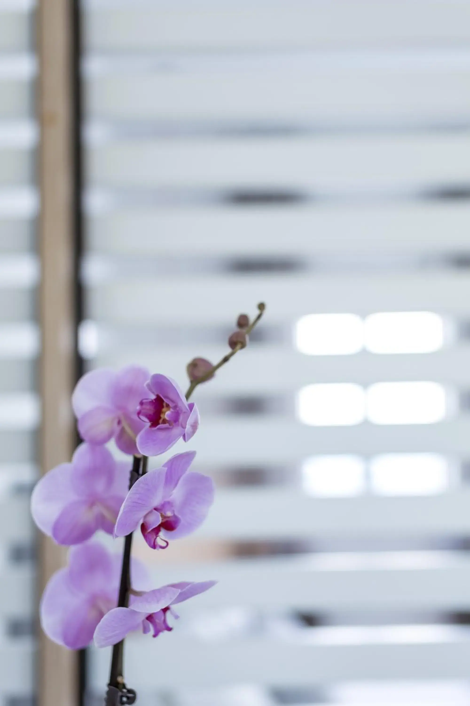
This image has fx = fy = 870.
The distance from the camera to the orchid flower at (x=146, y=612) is 51 cm.
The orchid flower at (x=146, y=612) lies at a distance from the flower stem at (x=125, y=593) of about 4 cm.
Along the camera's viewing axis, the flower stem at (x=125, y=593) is 55 cm out.
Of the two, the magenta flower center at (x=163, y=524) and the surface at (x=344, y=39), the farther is the surface at (x=344, y=39).
